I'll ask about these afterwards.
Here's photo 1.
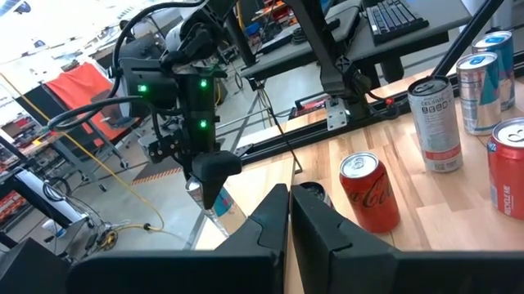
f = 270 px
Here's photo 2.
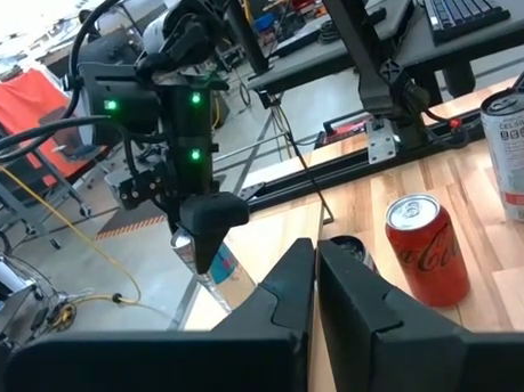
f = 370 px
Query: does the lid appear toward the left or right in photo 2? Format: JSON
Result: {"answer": "right"}
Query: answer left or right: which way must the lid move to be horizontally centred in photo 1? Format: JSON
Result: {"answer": "left"}
